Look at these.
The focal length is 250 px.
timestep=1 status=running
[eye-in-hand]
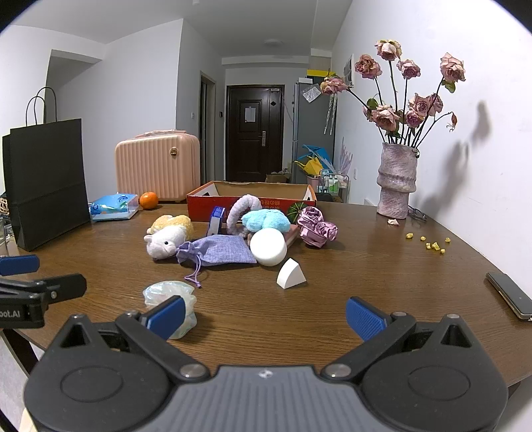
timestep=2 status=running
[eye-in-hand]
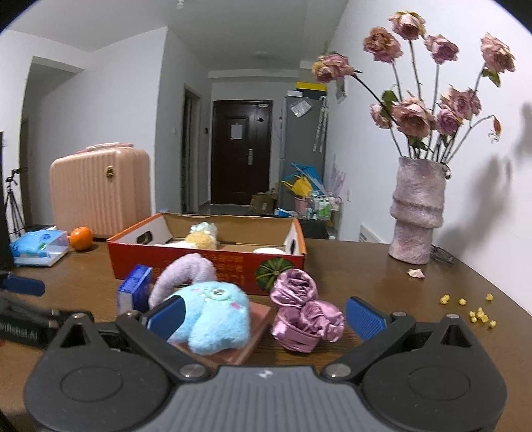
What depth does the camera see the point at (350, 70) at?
339 mm

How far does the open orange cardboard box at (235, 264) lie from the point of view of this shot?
349 mm

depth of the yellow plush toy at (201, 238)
432 mm

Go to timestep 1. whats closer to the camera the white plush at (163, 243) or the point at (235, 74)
the white plush at (163, 243)

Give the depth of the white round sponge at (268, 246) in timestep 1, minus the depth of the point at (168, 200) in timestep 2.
-2689 mm

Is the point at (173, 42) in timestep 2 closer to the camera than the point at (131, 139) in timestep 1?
no

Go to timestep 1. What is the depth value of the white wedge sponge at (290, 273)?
356 mm

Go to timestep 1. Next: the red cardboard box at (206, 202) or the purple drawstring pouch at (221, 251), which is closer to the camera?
the purple drawstring pouch

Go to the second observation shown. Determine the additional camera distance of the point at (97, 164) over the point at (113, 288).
131 mm

